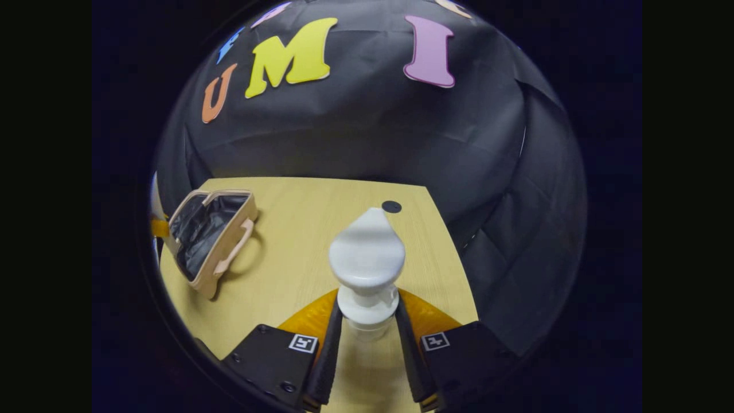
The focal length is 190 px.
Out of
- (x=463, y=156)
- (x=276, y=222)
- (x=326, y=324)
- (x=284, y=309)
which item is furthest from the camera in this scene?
(x=463, y=156)

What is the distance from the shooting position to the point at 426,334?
7.8cm

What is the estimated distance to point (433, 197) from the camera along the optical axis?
0.695 m

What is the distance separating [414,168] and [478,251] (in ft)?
1.856

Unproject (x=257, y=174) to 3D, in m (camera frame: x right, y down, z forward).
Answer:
(-0.427, -0.222, 0.634)

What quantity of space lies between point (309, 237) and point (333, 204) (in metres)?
0.142

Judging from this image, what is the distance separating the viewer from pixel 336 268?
8.2 cm

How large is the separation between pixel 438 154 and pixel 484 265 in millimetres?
613

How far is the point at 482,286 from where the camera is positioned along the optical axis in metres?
0.743

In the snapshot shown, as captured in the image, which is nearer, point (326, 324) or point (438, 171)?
point (326, 324)

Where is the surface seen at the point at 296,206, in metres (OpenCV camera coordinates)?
(-0.185, -0.053, 0.480)

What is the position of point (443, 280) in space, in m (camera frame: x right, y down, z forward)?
(0.142, 0.117, 0.310)

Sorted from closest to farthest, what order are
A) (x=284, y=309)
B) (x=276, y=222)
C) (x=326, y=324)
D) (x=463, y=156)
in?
1. (x=326, y=324)
2. (x=284, y=309)
3. (x=276, y=222)
4. (x=463, y=156)

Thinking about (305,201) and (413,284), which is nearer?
(413,284)

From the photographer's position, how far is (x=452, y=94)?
414mm

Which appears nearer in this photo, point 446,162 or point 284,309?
point 284,309

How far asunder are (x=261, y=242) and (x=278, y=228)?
2.40 inches

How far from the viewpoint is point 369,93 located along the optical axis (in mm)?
435

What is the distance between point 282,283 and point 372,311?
24.3cm

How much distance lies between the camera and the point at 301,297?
0.889 ft

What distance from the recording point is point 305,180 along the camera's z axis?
601mm

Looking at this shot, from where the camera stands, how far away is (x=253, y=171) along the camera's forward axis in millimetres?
626

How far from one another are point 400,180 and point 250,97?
660 millimetres
